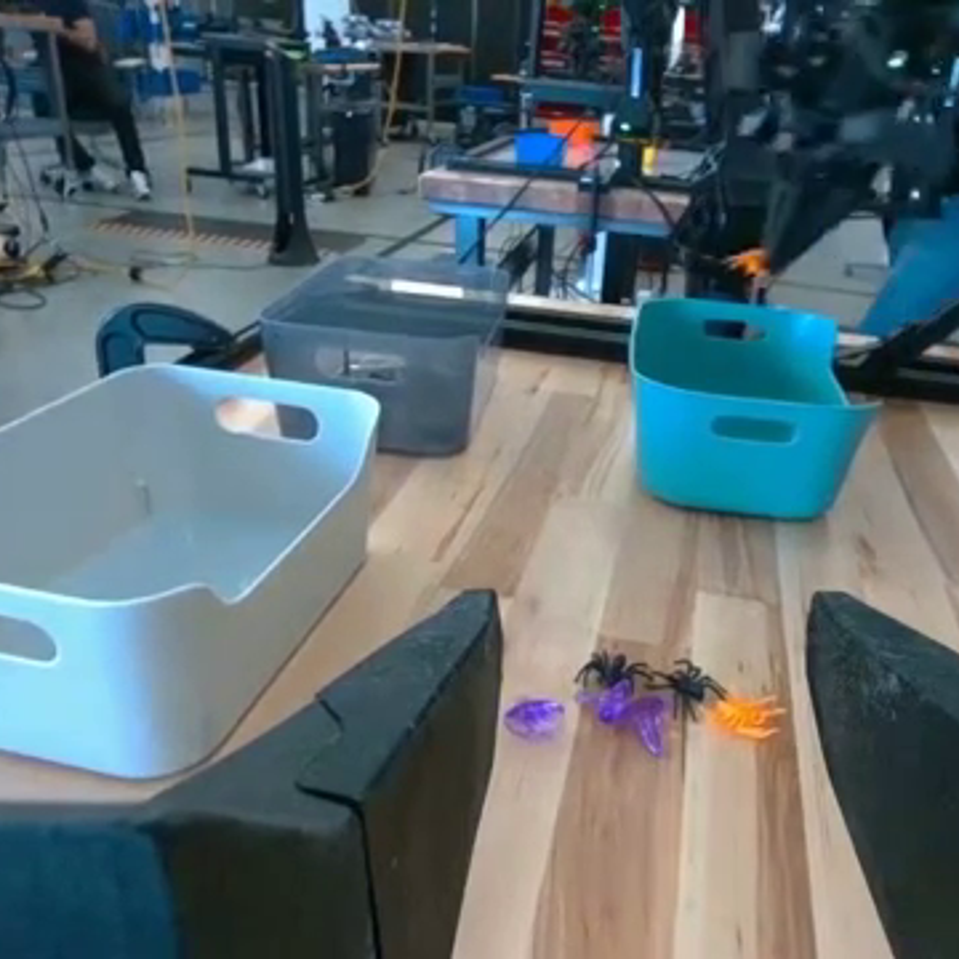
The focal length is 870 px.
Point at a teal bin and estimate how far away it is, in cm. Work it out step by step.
Pixel: (752, 427)
Edges: (636, 399), (870, 422)
Apparent size = sqrt((870 - 636)**2 + (422 - 399)**2) = 235 px
Actual size ~ 12.9 cm
Distance from the camera = focal length * actual size / apparent size = 870 * 12.9 / 235 = 47.8 cm
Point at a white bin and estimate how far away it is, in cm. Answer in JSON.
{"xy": [89, 574], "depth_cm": 40.6}
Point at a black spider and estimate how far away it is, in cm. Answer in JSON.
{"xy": [688, 680], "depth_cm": 37.4}
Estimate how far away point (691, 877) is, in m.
0.286
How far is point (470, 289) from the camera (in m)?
0.666
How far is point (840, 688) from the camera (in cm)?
9.4
